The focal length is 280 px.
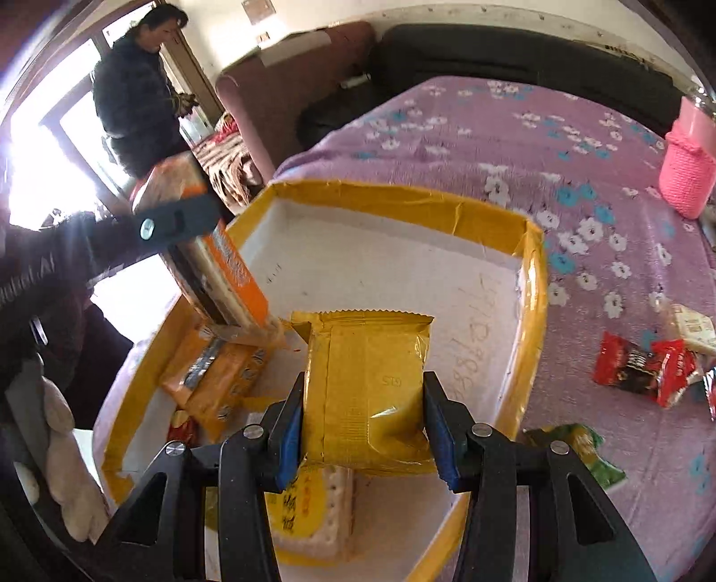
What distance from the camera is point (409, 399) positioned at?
0.332 ft

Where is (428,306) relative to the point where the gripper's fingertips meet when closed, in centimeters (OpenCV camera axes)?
(3.9, -3.7, 3.9)

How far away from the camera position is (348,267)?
197mm

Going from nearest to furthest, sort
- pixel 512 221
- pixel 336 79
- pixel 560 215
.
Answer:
pixel 512 221, pixel 560 215, pixel 336 79

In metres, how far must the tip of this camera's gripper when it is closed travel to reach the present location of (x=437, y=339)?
0.053

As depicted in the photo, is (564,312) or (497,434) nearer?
(497,434)

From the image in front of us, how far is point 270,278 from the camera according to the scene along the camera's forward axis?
0.212 meters

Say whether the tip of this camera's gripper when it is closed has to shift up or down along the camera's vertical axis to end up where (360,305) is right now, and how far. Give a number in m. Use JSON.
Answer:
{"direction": "up", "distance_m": 0.038}

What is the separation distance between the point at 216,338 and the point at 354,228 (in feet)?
0.432

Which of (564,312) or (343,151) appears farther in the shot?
(343,151)

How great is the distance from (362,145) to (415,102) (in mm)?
162

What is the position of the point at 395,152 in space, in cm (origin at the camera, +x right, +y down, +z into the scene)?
(3.3, -16.3, 25.7)

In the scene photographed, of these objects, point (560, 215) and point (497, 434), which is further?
point (560, 215)

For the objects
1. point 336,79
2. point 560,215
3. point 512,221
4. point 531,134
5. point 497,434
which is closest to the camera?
point 497,434

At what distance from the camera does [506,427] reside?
0.309ft

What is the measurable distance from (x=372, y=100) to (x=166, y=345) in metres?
1.311

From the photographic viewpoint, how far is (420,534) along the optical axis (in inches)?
4.08

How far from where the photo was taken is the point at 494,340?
147mm

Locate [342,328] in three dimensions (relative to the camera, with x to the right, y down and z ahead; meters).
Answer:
(-0.009, 0.009, 0.116)

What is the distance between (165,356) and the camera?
0.580ft

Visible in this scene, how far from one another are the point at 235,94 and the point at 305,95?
1.158 ft

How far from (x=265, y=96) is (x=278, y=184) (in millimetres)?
1047

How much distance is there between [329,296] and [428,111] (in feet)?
1.049

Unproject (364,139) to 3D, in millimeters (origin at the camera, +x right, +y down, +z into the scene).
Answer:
(1, -200, 285)

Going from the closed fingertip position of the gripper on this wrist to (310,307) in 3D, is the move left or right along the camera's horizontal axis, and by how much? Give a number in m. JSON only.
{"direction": "left", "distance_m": 0.038}

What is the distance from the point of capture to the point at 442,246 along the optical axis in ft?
0.602

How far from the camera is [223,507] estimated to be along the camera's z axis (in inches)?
1.76
